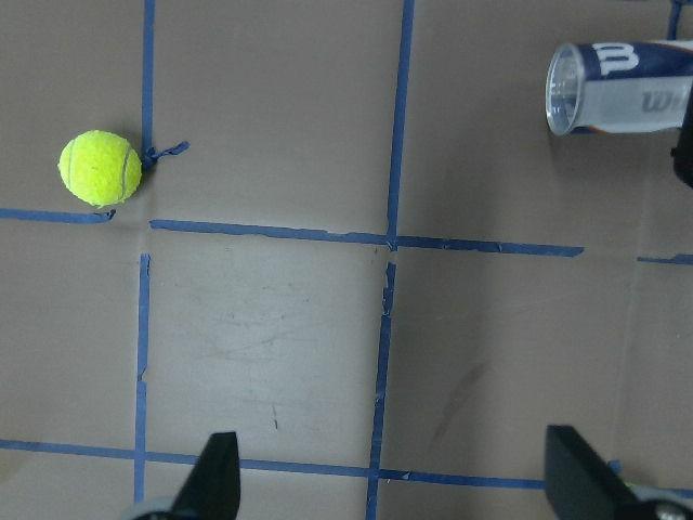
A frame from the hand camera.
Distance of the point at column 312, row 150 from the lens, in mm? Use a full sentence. Along the camera's viewing axis, the point at column 312, row 150 is 475 mm out.
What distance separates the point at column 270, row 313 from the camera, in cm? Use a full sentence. The point at column 270, row 313 sits 49.4 cm from the camera.
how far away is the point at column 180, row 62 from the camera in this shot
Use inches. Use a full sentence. Measured from the camera, the point at column 180, row 62 is 18.4 in away.
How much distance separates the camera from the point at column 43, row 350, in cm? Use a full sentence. Measured from the camera, the point at column 43, row 350 is 50.3 cm away.
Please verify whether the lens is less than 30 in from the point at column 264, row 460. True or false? true
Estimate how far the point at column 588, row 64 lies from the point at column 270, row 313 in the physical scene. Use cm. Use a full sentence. The point at column 588, row 64 lies at a distance from the point at column 270, row 313 of about 35.3 cm.
